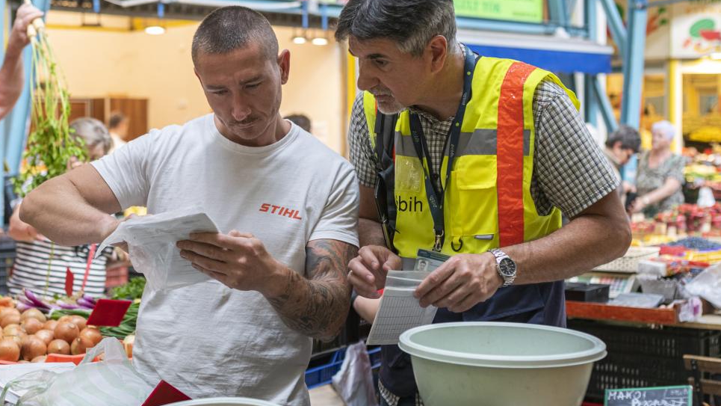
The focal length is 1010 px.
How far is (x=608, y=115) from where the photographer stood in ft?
43.4

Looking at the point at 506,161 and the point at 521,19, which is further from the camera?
the point at 521,19

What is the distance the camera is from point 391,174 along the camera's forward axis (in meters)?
2.77

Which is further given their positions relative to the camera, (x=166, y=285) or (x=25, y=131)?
(x=25, y=131)

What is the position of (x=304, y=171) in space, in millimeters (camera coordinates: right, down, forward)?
(-140, -78, 2514)

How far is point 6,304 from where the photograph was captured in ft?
13.9

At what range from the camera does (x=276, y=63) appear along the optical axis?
7.99 feet

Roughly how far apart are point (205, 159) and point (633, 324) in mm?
2822

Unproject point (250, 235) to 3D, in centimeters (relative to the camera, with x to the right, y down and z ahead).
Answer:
(-23, 7, 213)

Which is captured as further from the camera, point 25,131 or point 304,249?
point 25,131

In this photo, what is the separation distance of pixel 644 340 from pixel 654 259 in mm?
978

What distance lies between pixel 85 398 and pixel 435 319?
1006mm

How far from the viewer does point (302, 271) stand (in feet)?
8.23

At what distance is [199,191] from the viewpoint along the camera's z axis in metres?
2.52

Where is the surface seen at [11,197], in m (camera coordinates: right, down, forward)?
(-2.73, -0.04, 7.75)

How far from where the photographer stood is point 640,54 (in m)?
13.0

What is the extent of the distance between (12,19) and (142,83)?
6.21 meters

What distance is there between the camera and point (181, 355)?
2.45m

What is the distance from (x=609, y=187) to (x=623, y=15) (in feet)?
55.6

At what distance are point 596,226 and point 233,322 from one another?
2.99 feet

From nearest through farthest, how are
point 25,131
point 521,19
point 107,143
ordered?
point 107,143 < point 25,131 < point 521,19

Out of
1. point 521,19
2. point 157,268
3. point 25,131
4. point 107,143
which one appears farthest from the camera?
point 521,19

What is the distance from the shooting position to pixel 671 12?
17856 millimetres
